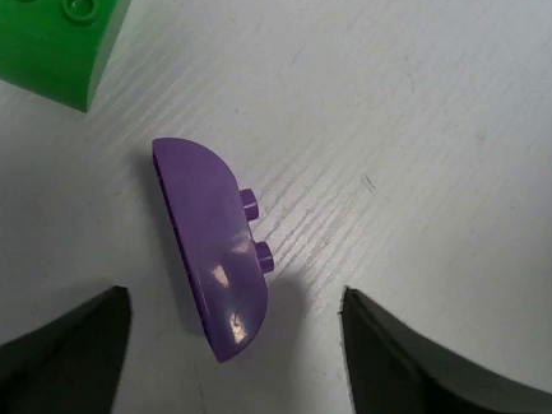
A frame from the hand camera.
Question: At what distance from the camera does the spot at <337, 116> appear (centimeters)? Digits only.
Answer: 17.8

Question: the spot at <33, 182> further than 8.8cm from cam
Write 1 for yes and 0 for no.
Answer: 1

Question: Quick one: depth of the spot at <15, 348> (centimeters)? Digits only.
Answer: 9.2

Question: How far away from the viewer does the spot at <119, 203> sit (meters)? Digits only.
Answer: 0.159

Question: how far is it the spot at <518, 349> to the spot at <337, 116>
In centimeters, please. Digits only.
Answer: 11.3

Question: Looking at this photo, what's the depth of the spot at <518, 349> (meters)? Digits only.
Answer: 0.192

